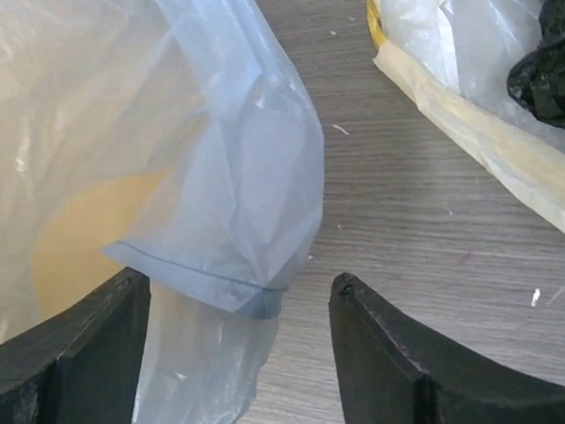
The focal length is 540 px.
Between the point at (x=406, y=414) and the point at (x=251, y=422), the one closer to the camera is the point at (x=406, y=414).
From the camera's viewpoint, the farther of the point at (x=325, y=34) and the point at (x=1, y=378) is the point at (x=325, y=34).
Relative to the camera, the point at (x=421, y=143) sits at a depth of 27.6 cm.
